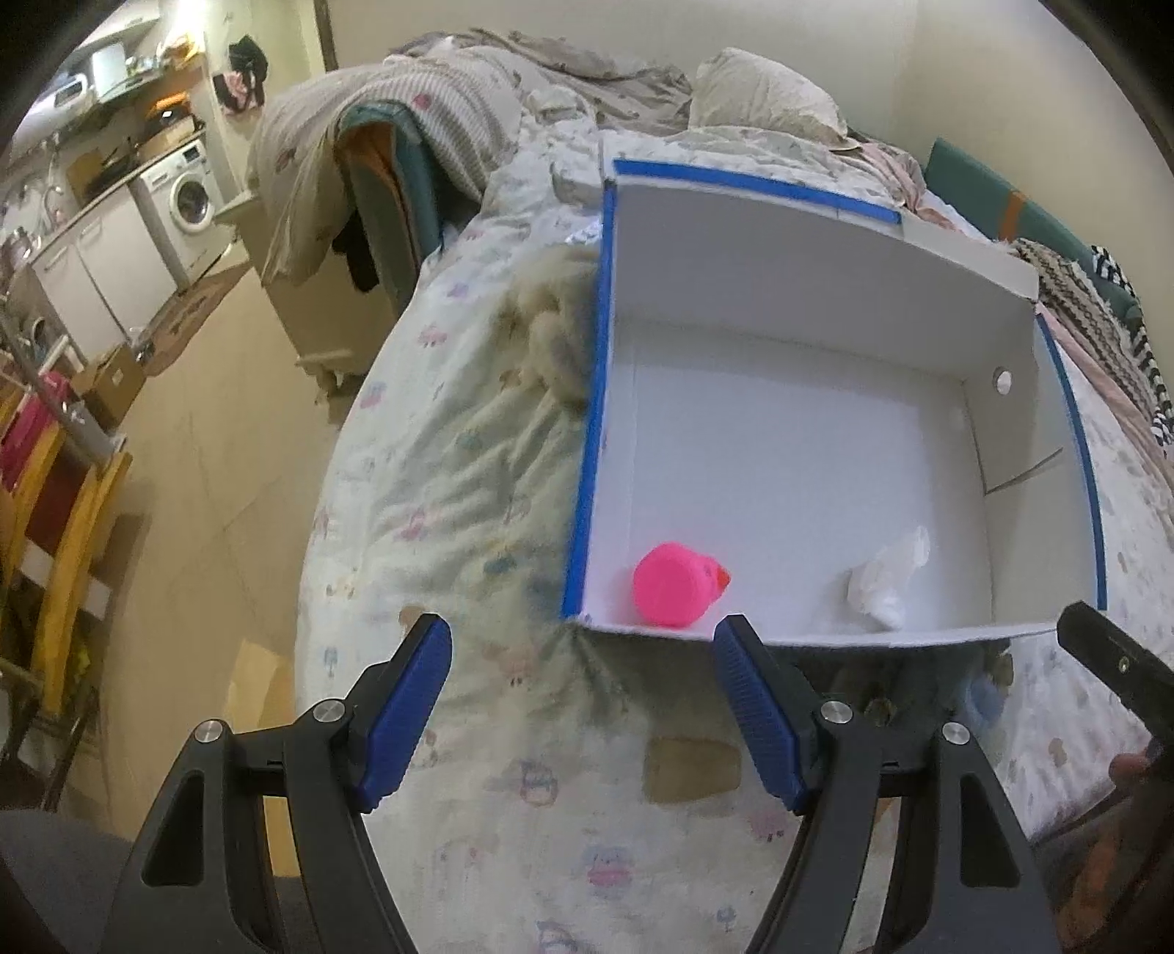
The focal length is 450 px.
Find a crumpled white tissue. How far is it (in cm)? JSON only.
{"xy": [885, 579], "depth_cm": 22.3}
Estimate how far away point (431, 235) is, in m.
0.462
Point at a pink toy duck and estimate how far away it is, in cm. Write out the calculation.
Pixel: (676, 583)
Opposite edges: (642, 557), (704, 615)
Apparent span = sqrt((704 - 642)^2 + (615 - 557)^2) = 85 px
Real span: about 4.5 cm
Distance = focal length * real span / apparent span = 450 * 4.5 / 85 = 23.8 cm
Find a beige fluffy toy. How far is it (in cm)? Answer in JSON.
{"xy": [547, 338], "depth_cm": 29.9}
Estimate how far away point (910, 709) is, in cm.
19.4
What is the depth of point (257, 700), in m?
0.505
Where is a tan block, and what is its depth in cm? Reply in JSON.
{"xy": [690, 767], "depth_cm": 20.3}
